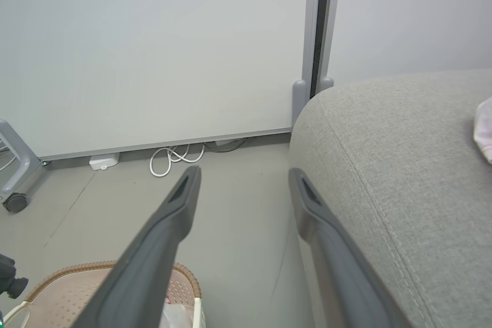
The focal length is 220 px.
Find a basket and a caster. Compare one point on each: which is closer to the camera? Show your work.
Basket: at (57, 299), depth ~ 36.5 cm
Caster: at (16, 203), depth ~ 68.4 cm
Comparison: 36.5 < 68.4
Closer to the camera: basket
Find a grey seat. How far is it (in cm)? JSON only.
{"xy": [437, 211], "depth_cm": 17.0}
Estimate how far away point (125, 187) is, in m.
0.74
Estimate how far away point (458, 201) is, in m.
0.17
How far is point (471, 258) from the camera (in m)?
0.14
